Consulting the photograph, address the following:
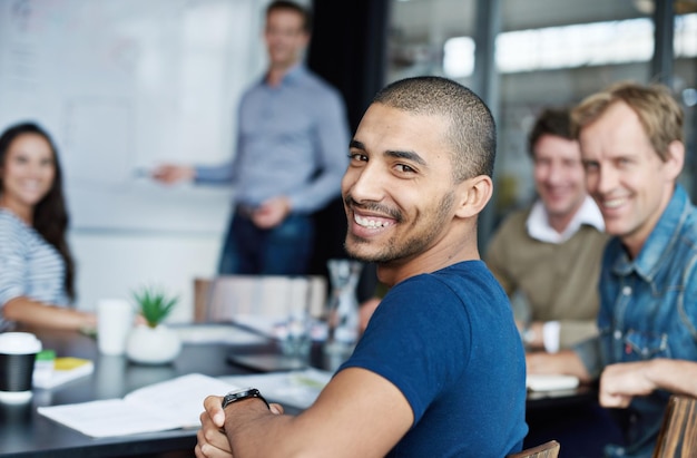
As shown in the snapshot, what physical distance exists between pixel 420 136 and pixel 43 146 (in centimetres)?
233

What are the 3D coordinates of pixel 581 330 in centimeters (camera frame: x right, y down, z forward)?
(70, 30, 260)

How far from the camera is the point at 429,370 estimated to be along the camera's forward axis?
1053mm

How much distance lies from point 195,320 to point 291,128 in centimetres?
166

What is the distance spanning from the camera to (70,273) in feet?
10.6

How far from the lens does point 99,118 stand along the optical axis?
456 centimetres

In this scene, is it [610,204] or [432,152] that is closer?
[432,152]

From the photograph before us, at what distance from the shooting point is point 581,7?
15.9 feet

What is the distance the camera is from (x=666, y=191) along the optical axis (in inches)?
84.7

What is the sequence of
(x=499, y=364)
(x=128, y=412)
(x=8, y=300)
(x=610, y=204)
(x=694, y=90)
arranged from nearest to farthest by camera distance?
1. (x=499, y=364)
2. (x=128, y=412)
3. (x=610, y=204)
4. (x=8, y=300)
5. (x=694, y=90)

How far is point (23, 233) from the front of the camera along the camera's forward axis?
2.97m

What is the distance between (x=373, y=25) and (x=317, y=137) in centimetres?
76

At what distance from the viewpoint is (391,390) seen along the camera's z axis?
1.02 metres

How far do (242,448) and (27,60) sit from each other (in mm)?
3730

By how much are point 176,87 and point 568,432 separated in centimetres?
322

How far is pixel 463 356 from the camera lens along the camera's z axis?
1104 millimetres

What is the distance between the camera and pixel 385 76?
16.0 feet

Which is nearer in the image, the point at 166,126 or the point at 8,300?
the point at 8,300

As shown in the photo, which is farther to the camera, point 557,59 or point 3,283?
point 557,59

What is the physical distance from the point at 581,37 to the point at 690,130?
32.1 inches

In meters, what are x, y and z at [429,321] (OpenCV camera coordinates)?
(0.10, 0.11, 1.08)

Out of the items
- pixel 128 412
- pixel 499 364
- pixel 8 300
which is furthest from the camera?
pixel 8 300

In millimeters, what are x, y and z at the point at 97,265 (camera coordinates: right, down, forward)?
(-1324, 194, 4598)
